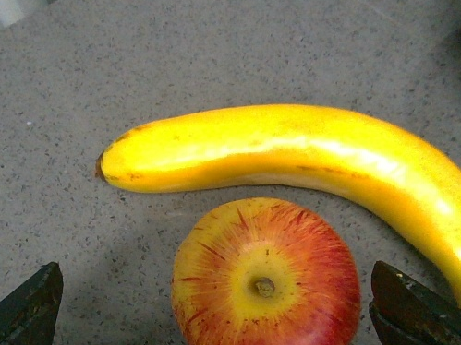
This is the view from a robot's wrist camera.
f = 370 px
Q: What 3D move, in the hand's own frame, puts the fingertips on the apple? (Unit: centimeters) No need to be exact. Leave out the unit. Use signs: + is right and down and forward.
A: (2, 2, 1)
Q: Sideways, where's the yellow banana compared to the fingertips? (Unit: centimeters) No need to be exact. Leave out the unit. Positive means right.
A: 7
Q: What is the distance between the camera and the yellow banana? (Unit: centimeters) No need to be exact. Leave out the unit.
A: 17
